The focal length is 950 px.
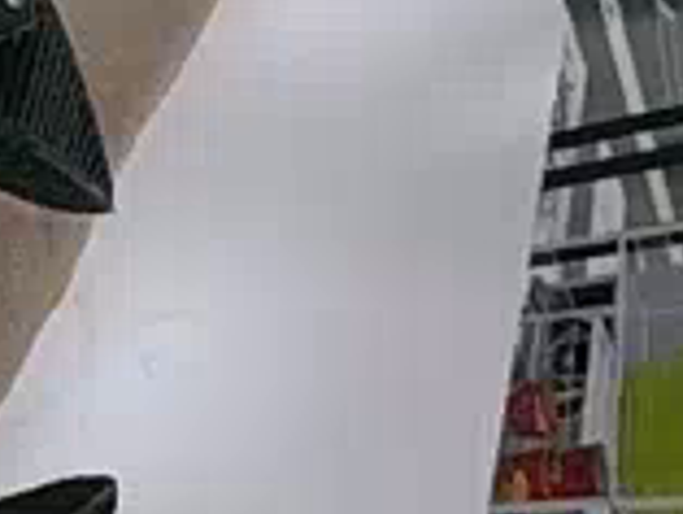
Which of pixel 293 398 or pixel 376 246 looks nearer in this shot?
pixel 293 398

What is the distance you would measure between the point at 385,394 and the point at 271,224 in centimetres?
14.0

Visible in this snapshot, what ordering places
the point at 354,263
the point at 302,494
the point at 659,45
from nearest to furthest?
the point at 302,494, the point at 354,263, the point at 659,45

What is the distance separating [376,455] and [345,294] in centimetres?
10.0

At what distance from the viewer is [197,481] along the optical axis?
1.408 ft

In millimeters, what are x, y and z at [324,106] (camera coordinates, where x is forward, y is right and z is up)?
(596, -9, 91)

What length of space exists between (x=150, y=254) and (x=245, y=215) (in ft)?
0.268

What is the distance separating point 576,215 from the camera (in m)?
4.495

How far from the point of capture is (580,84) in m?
4.971

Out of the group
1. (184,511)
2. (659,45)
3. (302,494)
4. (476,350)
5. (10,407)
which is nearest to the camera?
(10,407)

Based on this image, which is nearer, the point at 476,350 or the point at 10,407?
the point at 10,407

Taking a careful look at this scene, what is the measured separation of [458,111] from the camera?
790 millimetres

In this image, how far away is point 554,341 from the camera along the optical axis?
101.16 inches

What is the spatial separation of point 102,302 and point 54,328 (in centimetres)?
2.8

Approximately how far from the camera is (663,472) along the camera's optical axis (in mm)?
1681

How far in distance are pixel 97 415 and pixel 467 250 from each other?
0.423 metres

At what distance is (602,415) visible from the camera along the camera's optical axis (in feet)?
7.483

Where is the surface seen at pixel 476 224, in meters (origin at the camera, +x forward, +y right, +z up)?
(0.783, 0.114, 0.026)

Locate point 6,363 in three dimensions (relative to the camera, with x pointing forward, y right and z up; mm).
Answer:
(320, -108, -36)

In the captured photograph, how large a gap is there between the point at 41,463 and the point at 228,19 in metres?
0.268

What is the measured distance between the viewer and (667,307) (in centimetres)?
225.8

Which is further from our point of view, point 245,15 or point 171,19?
point 245,15

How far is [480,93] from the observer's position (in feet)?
2.777
